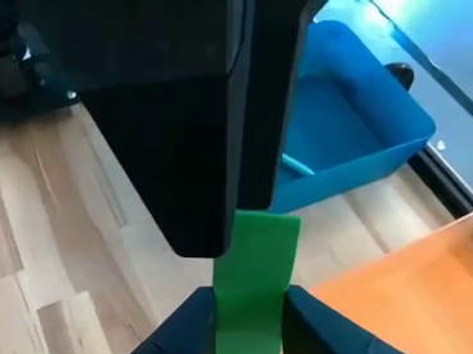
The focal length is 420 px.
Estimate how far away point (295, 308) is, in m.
0.09
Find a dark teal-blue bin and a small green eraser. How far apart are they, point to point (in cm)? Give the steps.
Dark teal-blue bin: at (361, 126), depth ~ 48.3 cm
Small green eraser: at (254, 268), depth ~ 9.9 cm
Offset across the image ~ 20.7 cm
Depth offset = 48.3 - 9.9 = 38.4 cm
Distance = sqrt(offset across the image**2 + depth offset**2) = sqrt(20.7**2 + 38.4**2) = 43.6 cm
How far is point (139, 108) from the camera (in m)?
0.07
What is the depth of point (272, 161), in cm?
12.0
